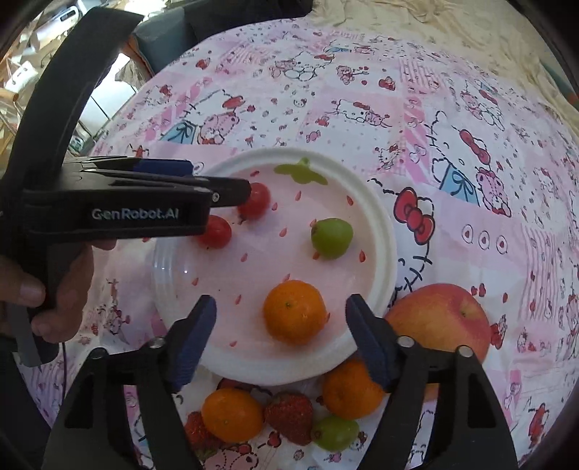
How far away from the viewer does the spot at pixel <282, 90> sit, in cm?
approx. 26.2cm
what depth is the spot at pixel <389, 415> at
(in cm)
approx. 4.2cm
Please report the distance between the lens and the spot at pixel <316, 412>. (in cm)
approx. 12.3cm
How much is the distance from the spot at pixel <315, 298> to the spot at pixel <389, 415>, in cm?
approx. 9.7cm
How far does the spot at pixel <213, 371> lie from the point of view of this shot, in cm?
approx. 13.1cm
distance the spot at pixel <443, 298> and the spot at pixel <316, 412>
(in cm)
approx. 11.5cm
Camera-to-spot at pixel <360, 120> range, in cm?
approx. 21.7cm
